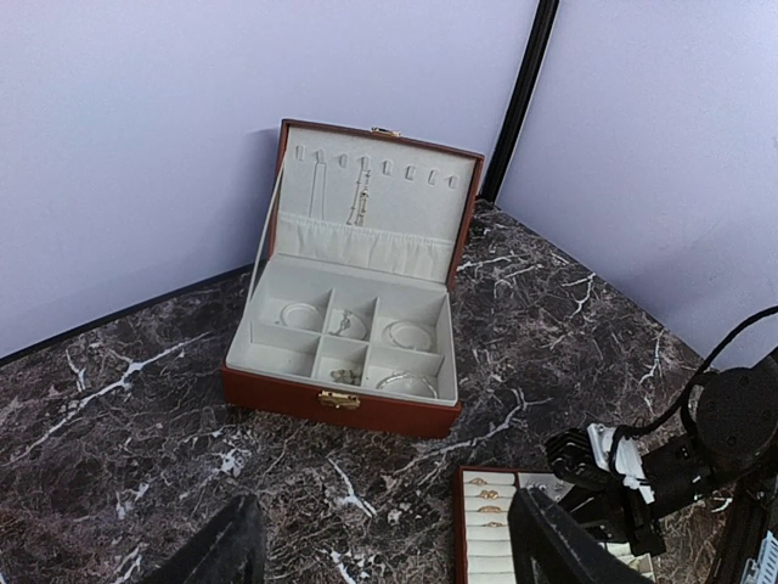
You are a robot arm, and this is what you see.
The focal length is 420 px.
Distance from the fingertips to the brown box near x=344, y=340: 36 centimeters.
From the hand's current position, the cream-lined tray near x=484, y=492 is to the right.
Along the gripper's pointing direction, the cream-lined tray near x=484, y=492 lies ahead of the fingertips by 18 centimeters.
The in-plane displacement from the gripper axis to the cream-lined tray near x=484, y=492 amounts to 9 centimeters to the right and 22 centimeters down.
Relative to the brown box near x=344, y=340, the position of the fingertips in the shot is lower.
